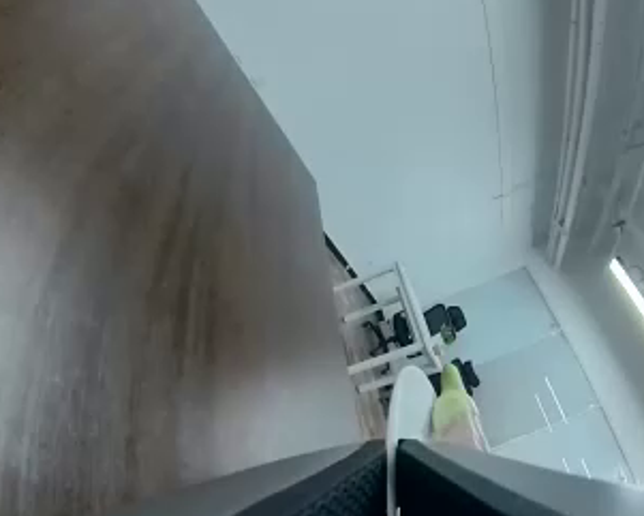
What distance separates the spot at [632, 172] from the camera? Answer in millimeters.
It's roughly 2589 millimeters from the lens.
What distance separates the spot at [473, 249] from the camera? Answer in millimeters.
It's roughly 4061 millimeters from the lens.
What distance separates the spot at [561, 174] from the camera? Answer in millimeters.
It's roughly 2842 millimeters from the lens.
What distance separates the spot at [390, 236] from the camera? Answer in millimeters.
It's roughly 3683 millimeters from the lens.
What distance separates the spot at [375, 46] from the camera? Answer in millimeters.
It's roughly 2242 millimeters from the lens.
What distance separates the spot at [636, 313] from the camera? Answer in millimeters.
It's roughly 3027 millimeters from the lens.
